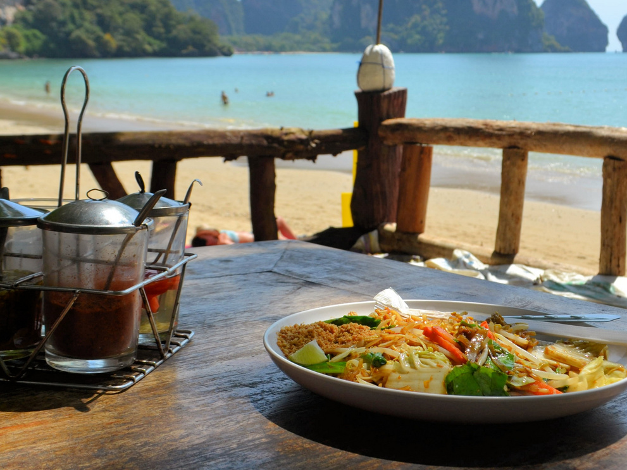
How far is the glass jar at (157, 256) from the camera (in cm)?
99.3
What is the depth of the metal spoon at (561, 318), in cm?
102.1
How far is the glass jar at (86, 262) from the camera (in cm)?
81.5
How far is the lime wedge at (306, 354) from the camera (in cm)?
81.0
